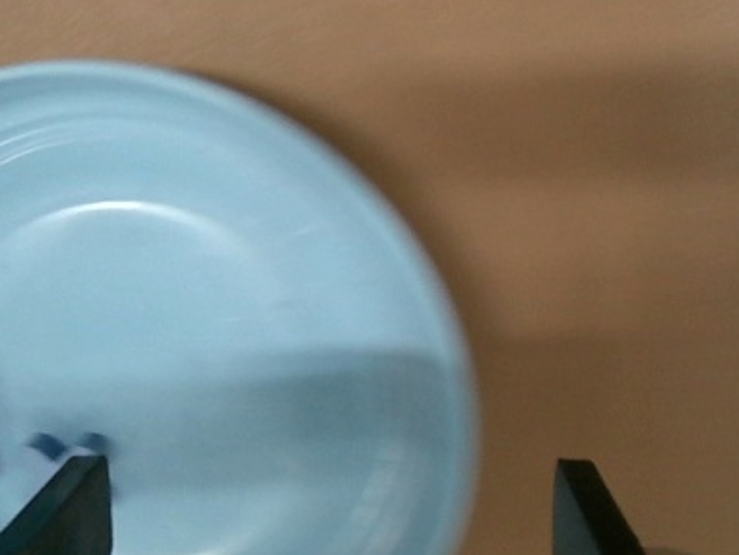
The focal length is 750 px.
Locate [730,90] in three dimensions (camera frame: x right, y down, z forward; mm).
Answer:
(97, -51, 197)

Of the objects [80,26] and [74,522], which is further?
[80,26]

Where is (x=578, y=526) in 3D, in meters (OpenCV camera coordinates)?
(0.036, 0.043, 0.132)

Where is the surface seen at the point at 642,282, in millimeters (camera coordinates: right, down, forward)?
(78, 1, 214)

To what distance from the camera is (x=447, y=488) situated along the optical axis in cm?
20.8

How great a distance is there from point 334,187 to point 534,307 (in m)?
0.070

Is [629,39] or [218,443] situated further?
[218,443]

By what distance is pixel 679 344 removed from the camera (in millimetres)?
218

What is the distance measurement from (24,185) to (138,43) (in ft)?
0.171

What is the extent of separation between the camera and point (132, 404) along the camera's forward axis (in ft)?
0.758

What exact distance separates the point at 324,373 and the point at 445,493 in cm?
4.8

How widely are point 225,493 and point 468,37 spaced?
15.4cm

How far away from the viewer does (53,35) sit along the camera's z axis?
0.677 ft

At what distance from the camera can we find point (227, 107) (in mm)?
183

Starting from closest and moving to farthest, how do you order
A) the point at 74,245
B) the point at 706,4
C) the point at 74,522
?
the point at 74,522, the point at 706,4, the point at 74,245

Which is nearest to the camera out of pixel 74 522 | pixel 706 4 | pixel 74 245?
pixel 74 522

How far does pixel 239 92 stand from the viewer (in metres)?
0.207

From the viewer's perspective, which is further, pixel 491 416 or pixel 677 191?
pixel 491 416

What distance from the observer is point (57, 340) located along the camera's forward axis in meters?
0.227

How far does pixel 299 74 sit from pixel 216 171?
0.116ft

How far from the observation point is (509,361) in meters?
0.223

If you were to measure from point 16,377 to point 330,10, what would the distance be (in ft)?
0.474

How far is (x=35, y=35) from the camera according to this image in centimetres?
20.7
